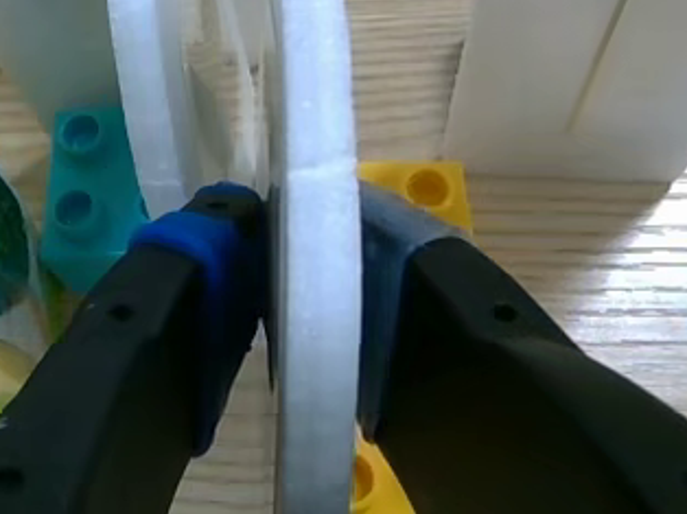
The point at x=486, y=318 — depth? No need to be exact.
4 inches
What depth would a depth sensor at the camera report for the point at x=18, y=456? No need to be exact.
3 inches
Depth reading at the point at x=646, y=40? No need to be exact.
5 inches
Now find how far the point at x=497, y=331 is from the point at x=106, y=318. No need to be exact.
2 inches
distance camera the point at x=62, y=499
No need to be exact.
3 inches
